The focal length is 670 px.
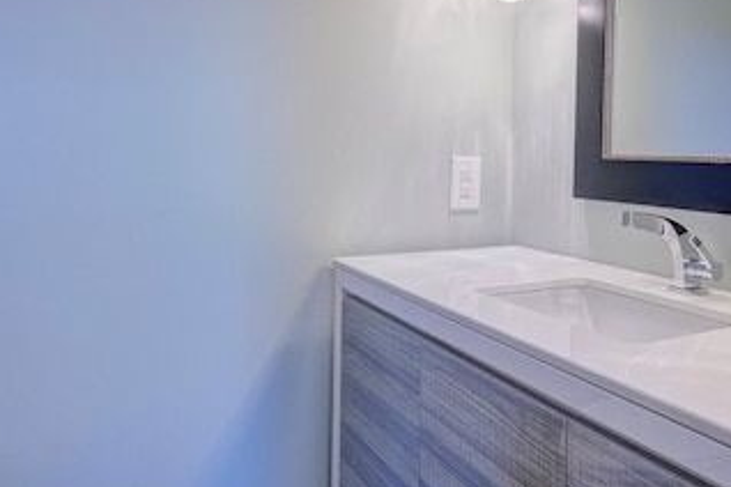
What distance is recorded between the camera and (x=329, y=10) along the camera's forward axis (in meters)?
1.47

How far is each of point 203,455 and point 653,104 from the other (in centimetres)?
117

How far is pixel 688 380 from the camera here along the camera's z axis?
25.9 inches

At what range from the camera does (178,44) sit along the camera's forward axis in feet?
4.49

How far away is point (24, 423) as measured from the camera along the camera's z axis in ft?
4.53

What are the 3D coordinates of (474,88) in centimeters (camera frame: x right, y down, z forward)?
(28, -39, 162)

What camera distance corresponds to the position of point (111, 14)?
132 cm

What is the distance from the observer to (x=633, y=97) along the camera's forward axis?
4.24 ft

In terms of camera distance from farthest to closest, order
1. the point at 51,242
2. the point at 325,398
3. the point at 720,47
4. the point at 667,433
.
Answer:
the point at 325,398 > the point at 51,242 > the point at 720,47 > the point at 667,433

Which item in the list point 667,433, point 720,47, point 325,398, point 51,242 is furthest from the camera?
point 325,398

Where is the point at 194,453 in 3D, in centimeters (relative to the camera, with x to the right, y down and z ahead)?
(-33, 42, 151)

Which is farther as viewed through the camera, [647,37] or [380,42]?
[380,42]

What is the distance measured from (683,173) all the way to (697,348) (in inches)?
19.6

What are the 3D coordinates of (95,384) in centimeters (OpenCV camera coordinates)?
(-49, 26, 142)

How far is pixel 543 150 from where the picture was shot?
1.56 metres

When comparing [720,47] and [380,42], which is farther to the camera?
[380,42]

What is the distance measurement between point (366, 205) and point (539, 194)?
16.6 inches

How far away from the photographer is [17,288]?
1337mm

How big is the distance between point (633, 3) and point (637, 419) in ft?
3.15

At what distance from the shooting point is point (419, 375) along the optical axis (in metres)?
1.12

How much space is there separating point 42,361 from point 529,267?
36.8 inches

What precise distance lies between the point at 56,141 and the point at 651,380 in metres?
1.12

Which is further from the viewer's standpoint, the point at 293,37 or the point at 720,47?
the point at 293,37
